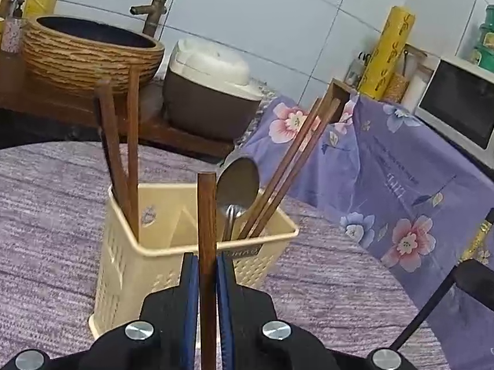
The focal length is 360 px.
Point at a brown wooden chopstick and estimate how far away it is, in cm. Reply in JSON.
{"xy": [207, 224], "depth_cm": 12.3}
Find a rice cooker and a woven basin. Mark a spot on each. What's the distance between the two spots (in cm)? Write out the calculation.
Rice cooker: at (213, 91), depth: about 74.9 cm
Woven basin: at (92, 50), depth: about 71.0 cm
Offset in the image plane: about 27.8 cm
Depth offset = 74.9 - 71.0 = 3.9 cm
Straight-line distance = sqrt(offset in the image plane^2 + depth offset^2) = sqrt(27.8^2 + 3.9^2) = 28.1 cm
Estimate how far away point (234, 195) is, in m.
0.30
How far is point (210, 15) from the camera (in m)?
1.13
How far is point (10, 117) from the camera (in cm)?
94.9
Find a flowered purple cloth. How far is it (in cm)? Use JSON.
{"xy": [439, 189], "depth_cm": 77.8}
